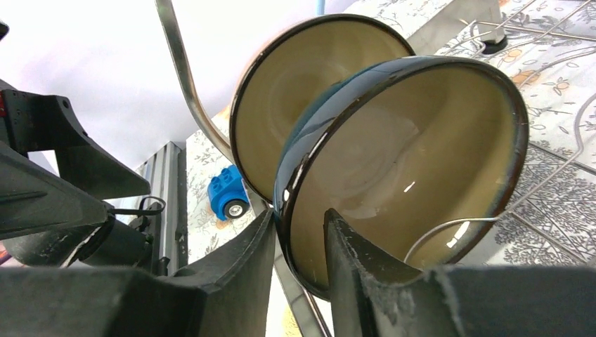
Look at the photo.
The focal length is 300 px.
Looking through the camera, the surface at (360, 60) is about 190 mm away.
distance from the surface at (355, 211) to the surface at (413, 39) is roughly 169 mm
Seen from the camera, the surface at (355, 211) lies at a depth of 174 mm.
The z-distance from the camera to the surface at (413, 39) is 254 mm.
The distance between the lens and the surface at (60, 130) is 268 mm.
